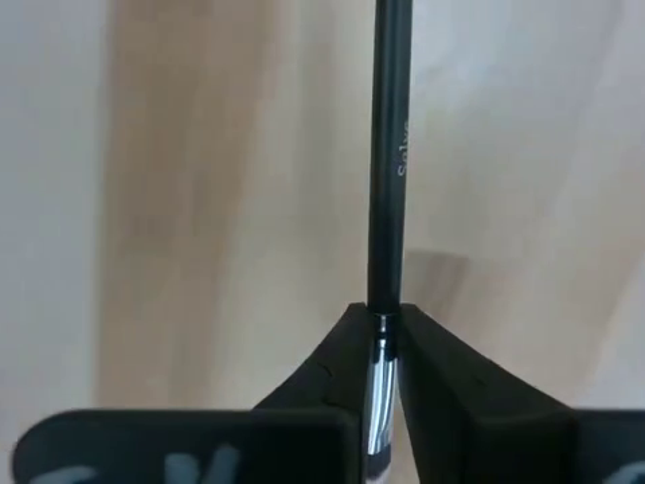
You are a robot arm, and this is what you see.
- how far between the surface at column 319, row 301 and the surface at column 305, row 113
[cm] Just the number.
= 5.7
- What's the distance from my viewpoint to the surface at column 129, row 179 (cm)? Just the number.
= 12.0
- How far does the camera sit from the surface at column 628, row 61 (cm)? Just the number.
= 12.3
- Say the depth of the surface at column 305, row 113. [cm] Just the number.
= 11.9
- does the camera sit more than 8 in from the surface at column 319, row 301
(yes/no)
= no
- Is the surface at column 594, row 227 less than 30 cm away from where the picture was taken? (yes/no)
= yes
